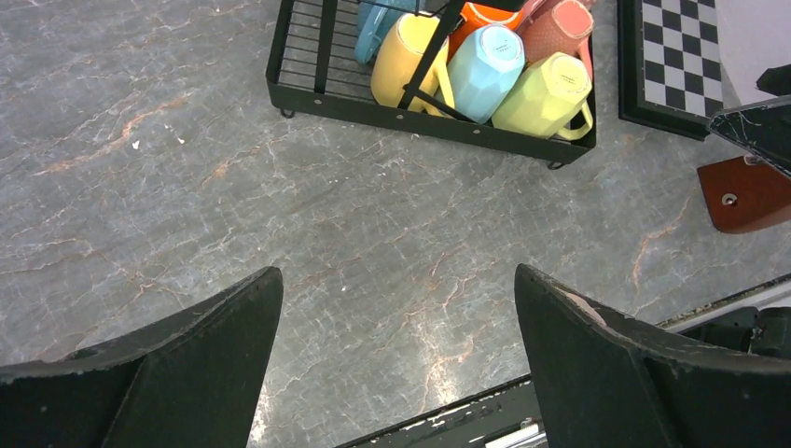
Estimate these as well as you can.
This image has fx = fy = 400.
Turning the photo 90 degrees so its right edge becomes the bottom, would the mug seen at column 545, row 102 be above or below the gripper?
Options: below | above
below
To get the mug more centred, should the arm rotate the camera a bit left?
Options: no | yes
no
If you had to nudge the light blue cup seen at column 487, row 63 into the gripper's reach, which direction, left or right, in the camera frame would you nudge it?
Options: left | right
left
